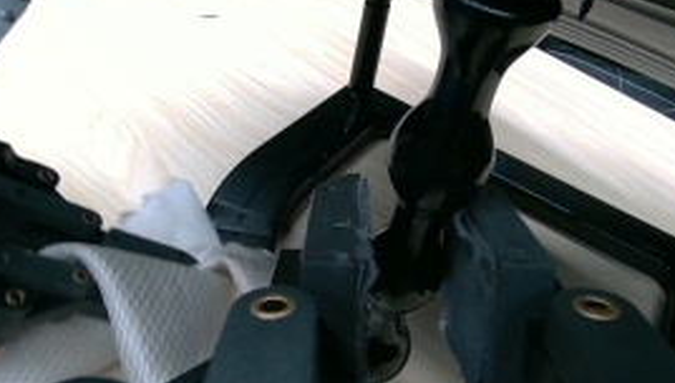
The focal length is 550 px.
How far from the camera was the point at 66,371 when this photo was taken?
0.200 meters

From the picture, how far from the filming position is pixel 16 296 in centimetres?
16.1

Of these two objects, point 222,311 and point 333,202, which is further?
point 222,311

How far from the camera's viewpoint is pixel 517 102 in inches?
16.31

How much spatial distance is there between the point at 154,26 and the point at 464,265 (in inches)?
15.32

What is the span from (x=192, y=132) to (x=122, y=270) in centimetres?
16.6

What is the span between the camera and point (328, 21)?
463 mm

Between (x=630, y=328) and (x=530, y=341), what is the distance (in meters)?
0.015

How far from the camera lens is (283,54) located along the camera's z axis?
41.5cm

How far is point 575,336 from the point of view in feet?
0.209

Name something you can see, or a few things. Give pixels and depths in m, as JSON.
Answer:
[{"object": "turned black post", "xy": [454, 139], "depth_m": 0.084}]

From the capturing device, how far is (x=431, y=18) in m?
0.494

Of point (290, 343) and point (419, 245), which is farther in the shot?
point (419, 245)

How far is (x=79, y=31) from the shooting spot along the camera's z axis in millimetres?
398

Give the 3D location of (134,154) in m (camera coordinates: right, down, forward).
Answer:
(-0.114, -0.021, 0.314)

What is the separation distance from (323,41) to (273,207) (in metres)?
0.202

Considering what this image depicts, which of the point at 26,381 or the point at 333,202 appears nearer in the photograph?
the point at 333,202

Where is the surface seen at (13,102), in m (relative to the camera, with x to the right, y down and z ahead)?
(-0.193, -0.054, 0.333)
